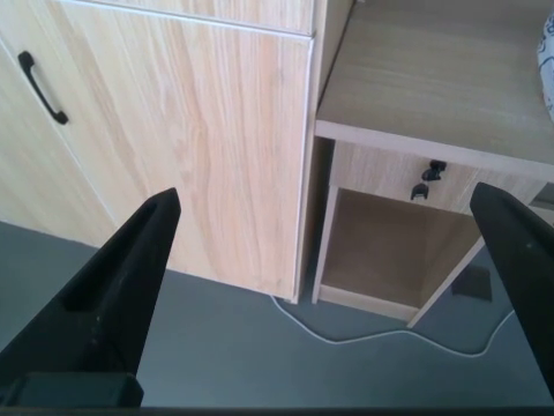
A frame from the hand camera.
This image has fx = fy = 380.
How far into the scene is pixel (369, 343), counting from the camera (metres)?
1.035 m
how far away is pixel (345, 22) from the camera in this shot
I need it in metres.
0.651 m
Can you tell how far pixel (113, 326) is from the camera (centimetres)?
8.5 cm
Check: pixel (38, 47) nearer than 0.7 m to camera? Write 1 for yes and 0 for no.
1
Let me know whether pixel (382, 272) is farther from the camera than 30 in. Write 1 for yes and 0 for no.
1
